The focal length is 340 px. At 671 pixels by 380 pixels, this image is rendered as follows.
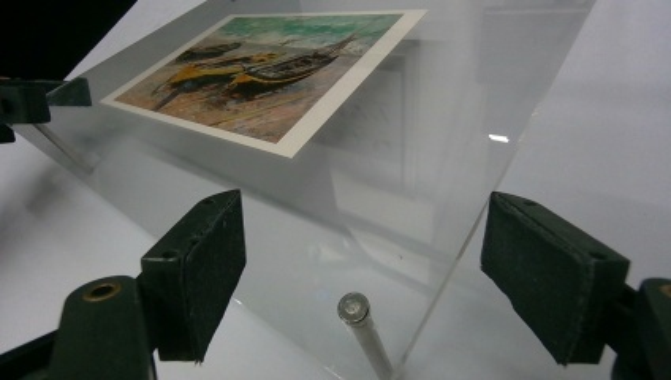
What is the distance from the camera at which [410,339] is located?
136 millimetres

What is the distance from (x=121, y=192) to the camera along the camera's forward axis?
266 mm

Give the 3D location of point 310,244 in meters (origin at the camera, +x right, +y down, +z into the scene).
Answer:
(-0.012, 0.027, 0.175)

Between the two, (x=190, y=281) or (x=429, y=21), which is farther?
(x=429, y=21)

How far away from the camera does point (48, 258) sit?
260 millimetres

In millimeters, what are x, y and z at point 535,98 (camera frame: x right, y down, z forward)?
(98, -45, 166)

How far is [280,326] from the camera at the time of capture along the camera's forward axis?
0.160m

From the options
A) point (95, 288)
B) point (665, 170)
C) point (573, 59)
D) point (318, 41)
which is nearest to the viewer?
point (95, 288)

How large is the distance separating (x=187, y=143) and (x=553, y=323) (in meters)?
0.256

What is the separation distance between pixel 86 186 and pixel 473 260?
310 mm

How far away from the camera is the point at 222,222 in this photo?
0.265ft

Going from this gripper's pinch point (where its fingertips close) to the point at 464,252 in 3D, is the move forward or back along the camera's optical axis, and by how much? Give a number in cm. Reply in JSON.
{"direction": "forward", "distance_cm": 3.2}

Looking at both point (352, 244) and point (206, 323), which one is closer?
point (206, 323)

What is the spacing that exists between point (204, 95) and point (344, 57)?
83 mm

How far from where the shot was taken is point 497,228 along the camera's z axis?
0.289 feet

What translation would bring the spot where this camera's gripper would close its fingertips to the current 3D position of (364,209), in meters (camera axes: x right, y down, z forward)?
(0.006, 0.001, 0.060)

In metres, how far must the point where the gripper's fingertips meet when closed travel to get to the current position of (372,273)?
0.052

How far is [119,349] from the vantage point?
4.8 centimetres

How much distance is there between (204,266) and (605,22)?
0.708ft

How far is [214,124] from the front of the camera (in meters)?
0.174

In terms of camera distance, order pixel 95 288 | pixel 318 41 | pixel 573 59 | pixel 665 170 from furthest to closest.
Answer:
1. pixel 318 41
2. pixel 573 59
3. pixel 665 170
4. pixel 95 288

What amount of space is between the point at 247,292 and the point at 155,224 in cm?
9.8

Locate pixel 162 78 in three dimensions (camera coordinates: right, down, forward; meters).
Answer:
(-0.118, -0.077, 0.234)

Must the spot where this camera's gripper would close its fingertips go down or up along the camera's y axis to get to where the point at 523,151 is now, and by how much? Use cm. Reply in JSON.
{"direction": "up", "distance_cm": 2.6}

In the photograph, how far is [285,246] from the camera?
0.181 metres
